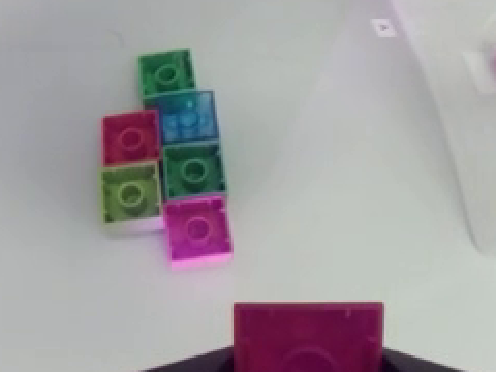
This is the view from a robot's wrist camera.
The green brick at (193, 162) — how wide is it in reality? Roughly is fine. ~3 centimeters
Depth to the green brick at (193, 162), please. Roughly is fine. ~24 centimeters
